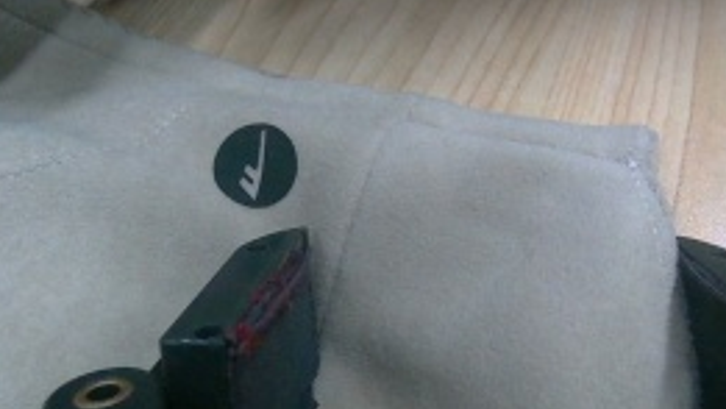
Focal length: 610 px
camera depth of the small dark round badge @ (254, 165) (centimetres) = 11
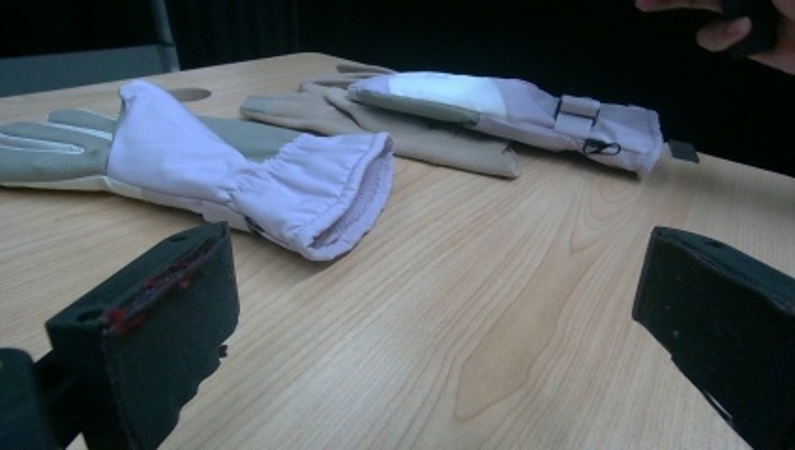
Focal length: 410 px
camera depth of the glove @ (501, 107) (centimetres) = 31
